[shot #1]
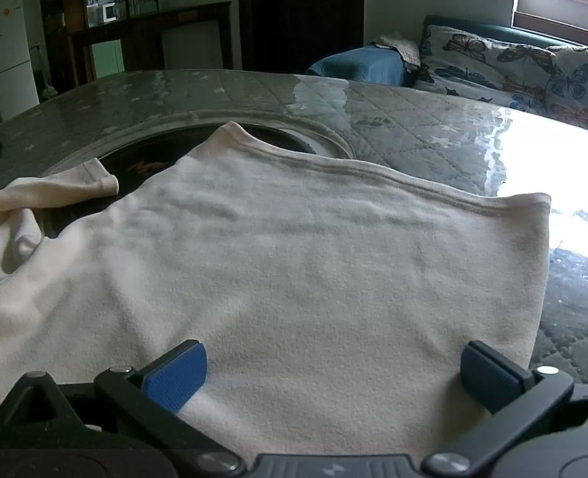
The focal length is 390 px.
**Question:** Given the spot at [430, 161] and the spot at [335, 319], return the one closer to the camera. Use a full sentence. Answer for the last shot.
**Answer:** Between the spot at [430, 161] and the spot at [335, 319], the lens is nearest to the spot at [335, 319].

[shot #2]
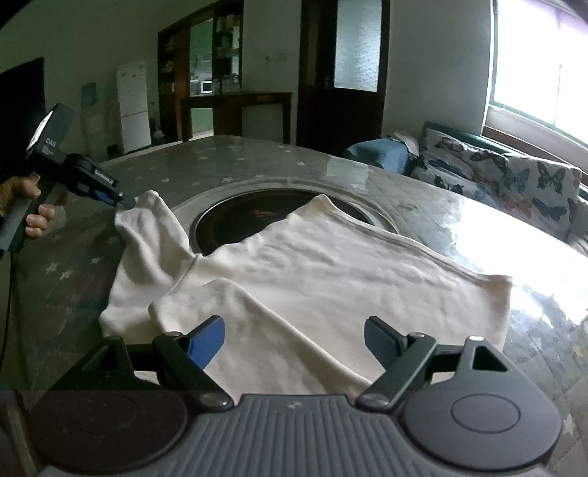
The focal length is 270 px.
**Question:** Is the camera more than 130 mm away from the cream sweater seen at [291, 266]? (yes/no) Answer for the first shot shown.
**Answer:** Yes.

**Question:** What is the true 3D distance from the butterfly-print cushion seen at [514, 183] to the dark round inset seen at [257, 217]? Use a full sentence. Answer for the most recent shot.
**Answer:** The dark round inset seen at [257, 217] lies at a distance from the butterfly-print cushion seen at [514, 183] of about 1618 mm.

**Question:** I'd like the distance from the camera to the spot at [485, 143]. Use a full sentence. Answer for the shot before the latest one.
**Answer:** The spot at [485, 143] has a depth from the camera of 323 mm.

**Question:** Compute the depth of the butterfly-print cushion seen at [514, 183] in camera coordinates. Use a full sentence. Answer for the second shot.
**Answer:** The camera depth at the butterfly-print cushion seen at [514, 183] is 1188 mm.

